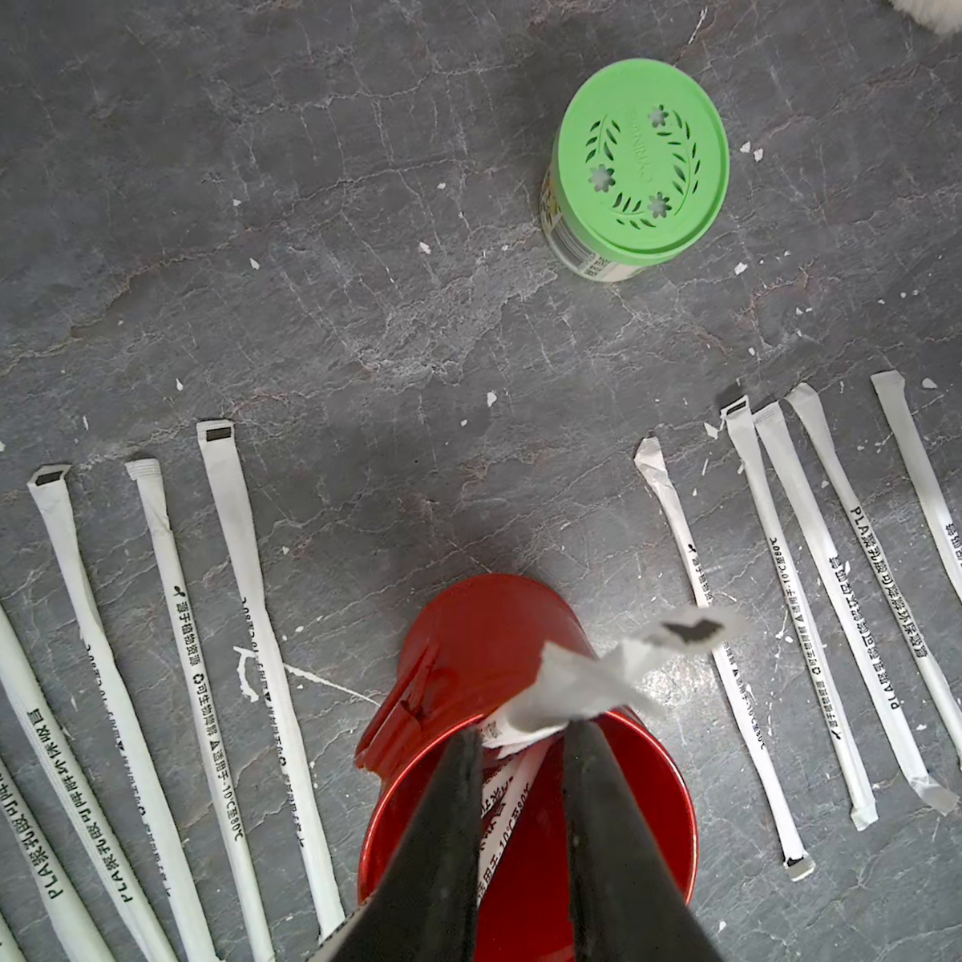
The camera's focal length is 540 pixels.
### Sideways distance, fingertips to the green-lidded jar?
right 1.6 inches

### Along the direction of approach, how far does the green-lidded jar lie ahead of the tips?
6.4 inches

